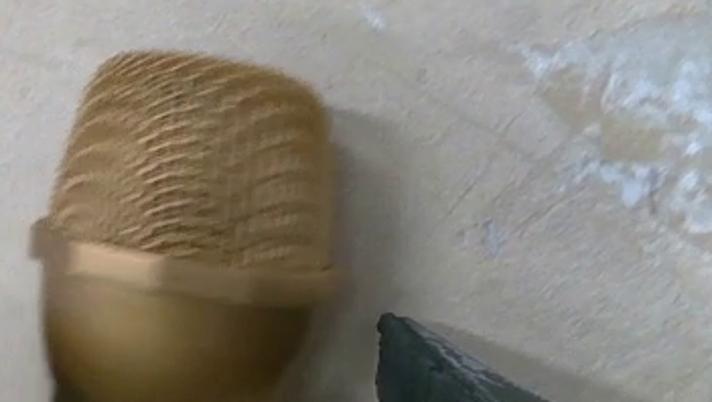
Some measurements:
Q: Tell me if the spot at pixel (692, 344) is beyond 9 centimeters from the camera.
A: Yep
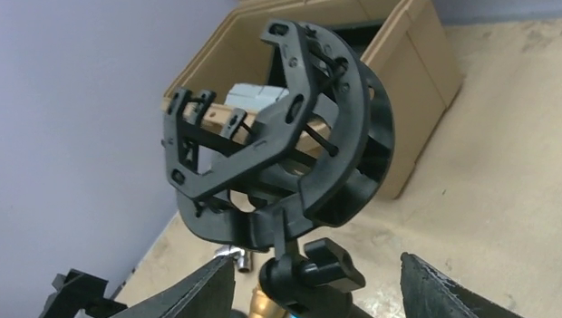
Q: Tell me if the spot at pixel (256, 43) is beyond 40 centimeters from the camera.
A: Yep
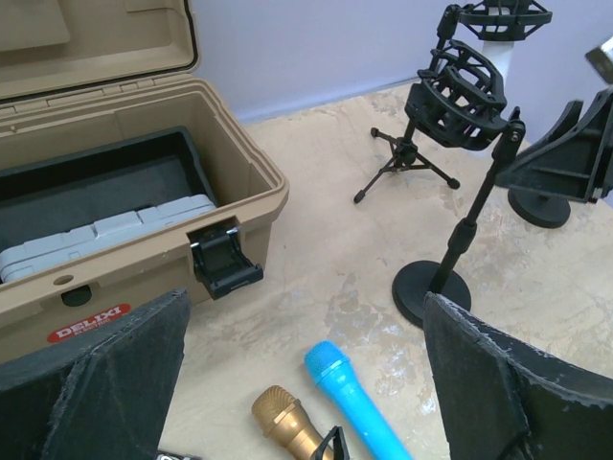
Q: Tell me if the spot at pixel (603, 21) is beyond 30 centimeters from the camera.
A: Yep
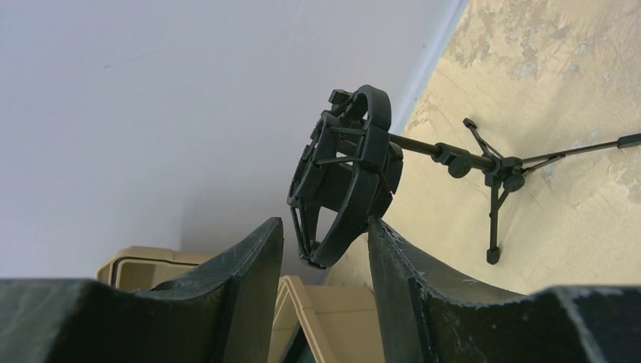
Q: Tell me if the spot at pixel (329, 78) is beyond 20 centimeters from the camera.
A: Yep
